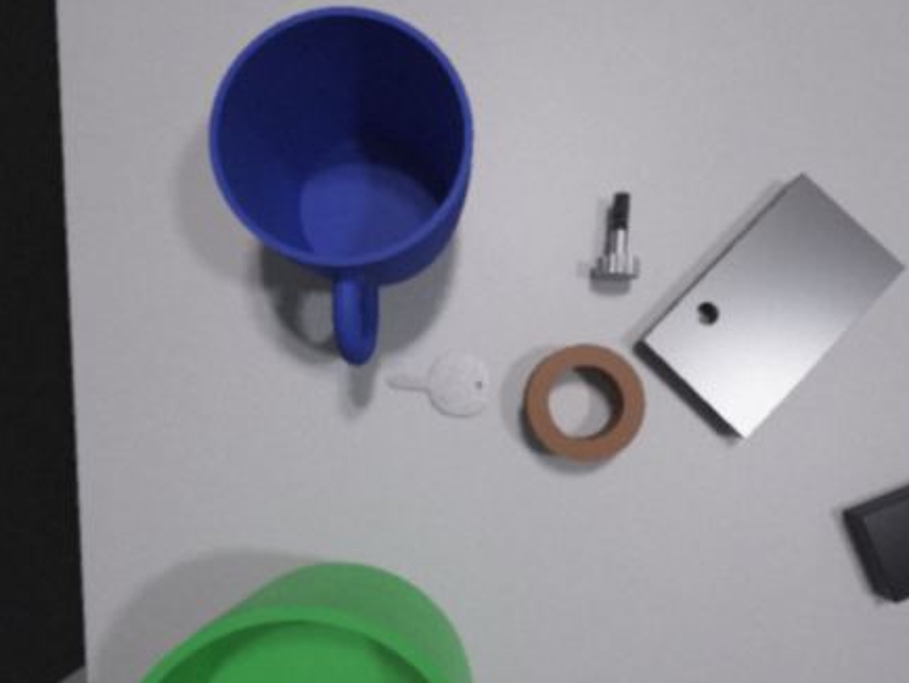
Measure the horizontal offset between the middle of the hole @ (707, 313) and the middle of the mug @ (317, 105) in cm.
~15.7 cm.
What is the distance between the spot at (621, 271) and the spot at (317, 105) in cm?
~14.6 cm.
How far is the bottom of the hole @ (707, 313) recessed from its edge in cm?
~0.9 cm.
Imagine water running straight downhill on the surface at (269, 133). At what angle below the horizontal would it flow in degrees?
~85°.
